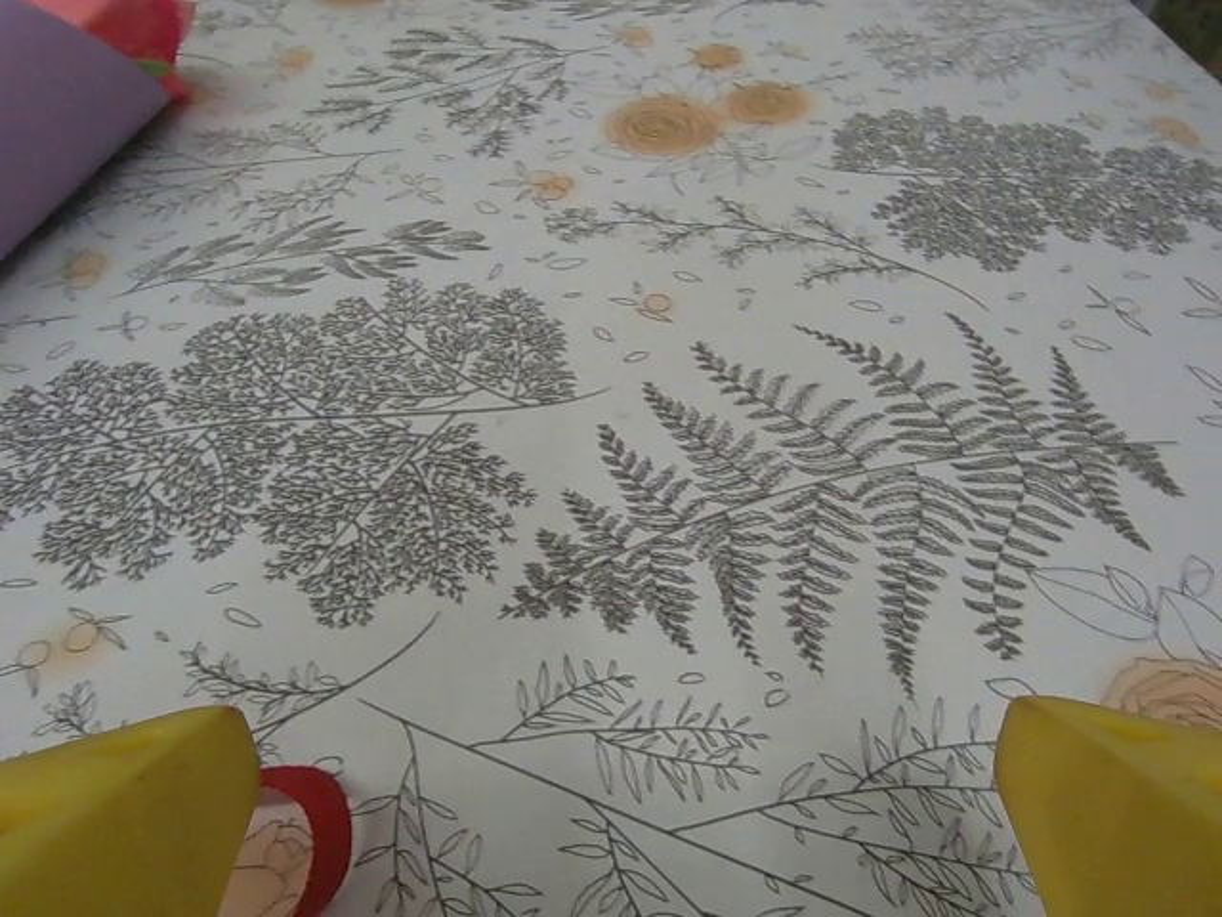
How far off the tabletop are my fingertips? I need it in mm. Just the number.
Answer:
50
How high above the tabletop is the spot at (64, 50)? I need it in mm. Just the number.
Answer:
46
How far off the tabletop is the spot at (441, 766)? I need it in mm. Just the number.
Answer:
0
